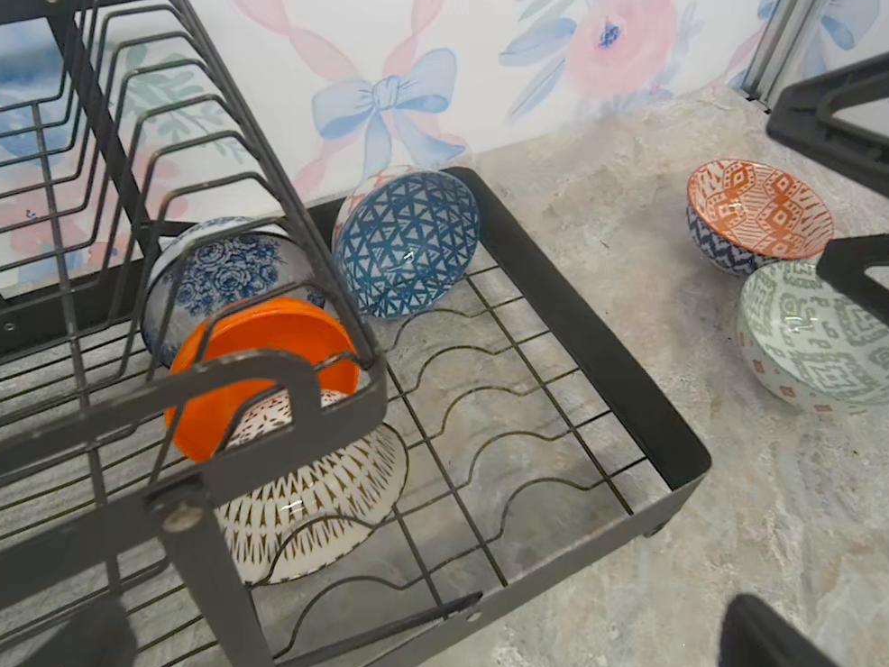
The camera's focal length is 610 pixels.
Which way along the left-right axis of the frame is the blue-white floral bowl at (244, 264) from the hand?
left

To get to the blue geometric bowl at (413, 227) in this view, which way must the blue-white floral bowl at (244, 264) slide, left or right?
right

